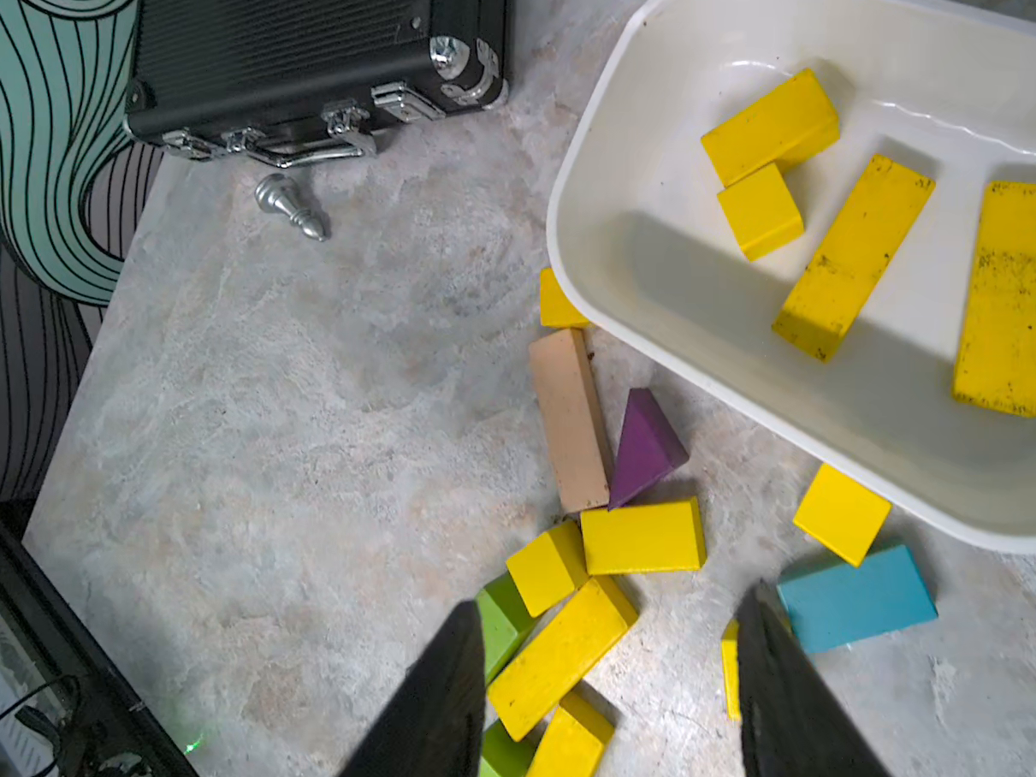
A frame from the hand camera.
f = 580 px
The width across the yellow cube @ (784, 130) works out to 34 mm.
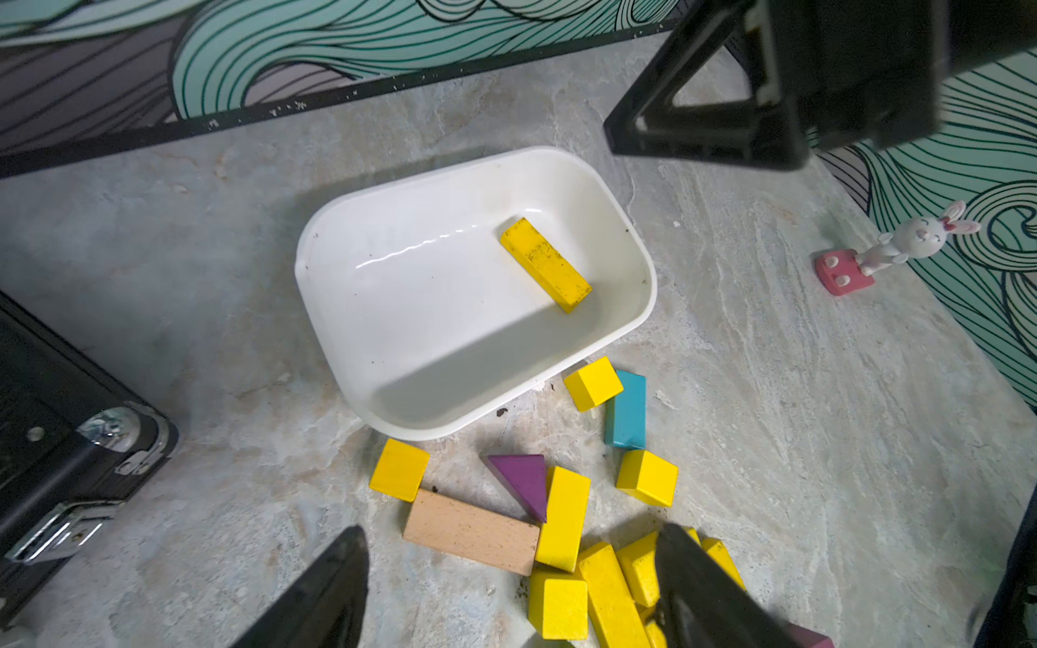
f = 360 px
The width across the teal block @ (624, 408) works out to 34 mm.
